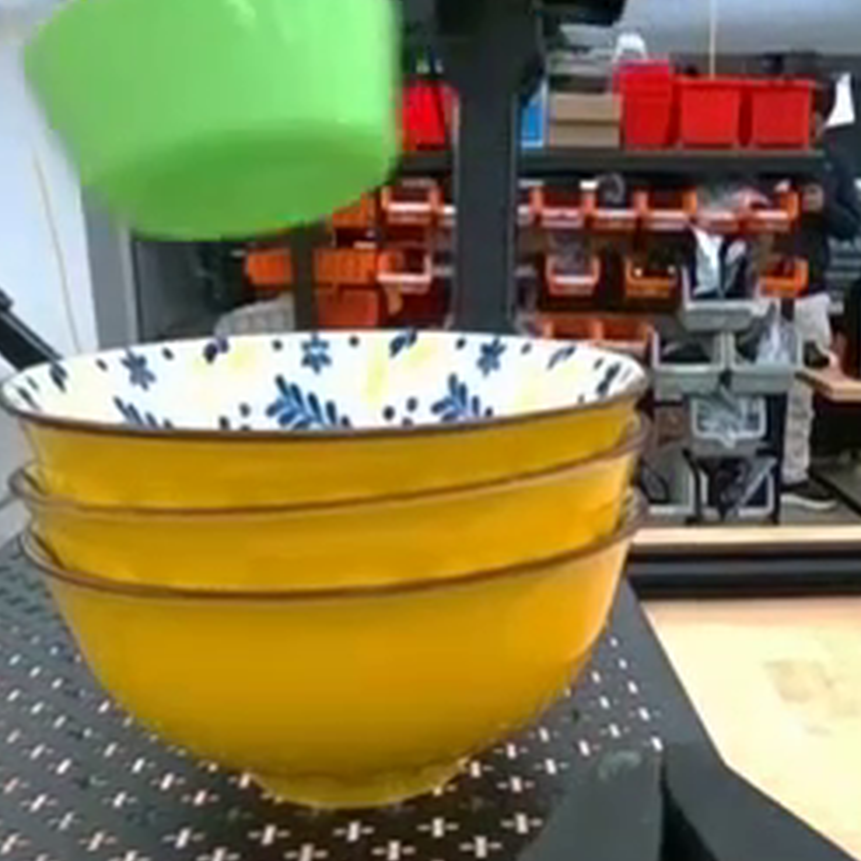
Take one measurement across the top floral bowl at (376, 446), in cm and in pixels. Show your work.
Actual size ≈ 10.1 cm
Opposite edges: (27, 433), (635, 399)
Size in the image = √((635 − 27)² + (433 − 399)²) = 609 px
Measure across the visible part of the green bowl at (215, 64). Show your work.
Actual size ≈ 10.6 cm
Opposite edges: (40, 101), (397, 101)
Size in the image = 397 − 40 = 357 px
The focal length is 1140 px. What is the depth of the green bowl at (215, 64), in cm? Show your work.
Depth = focal length × actual size / size in the image = 1140 × 10.6 / 357 = 33.8 cm
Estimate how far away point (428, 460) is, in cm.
17.4
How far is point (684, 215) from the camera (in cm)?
298.7
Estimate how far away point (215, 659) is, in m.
0.188
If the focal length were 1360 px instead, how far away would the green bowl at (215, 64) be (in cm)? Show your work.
Depth = focal length × actual size / size in the image = 1360 × 10.6 / 357 = 40.4 cm
